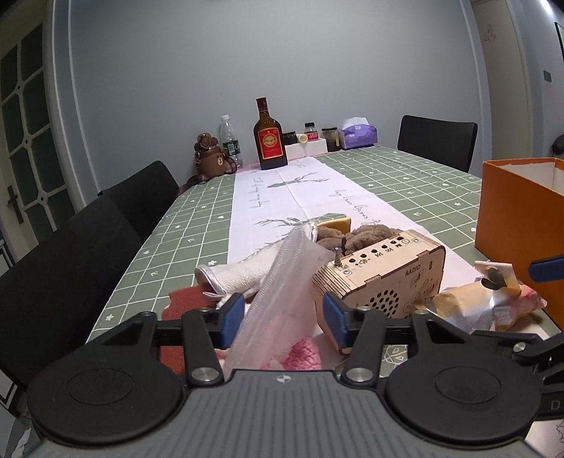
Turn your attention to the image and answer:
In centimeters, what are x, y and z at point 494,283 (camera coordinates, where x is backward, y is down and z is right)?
(-16.3, 4.0, 17.4)

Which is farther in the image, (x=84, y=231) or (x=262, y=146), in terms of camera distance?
(x=262, y=146)

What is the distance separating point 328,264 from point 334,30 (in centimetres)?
111.6

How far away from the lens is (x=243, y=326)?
12.1 cm

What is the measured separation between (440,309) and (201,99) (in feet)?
3.419

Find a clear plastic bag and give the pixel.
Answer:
(282,299)

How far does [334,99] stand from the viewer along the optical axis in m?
0.984

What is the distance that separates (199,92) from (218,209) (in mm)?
608

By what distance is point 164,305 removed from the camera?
1.001 ft

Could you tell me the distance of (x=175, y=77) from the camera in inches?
33.43

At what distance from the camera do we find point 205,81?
0.879m

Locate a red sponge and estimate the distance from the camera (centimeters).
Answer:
(183,299), 25.8 centimeters

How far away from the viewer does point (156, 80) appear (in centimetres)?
83.9

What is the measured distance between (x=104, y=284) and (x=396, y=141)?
121.9 centimetres

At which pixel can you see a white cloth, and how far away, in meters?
(243, 271), 0.260 meters

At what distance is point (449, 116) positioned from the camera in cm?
107.2

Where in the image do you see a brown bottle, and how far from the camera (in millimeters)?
[269,140], 859 millimeters

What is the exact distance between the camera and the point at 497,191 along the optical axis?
22.8 centimetres

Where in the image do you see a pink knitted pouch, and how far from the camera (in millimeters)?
[302, 356], 186 millimeters

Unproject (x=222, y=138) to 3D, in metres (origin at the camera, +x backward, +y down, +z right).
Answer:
(-0.974, -0.381, -0.239)

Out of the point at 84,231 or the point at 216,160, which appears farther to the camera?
the point at 216,160

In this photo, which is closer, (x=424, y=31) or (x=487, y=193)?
(x=487, y=193)
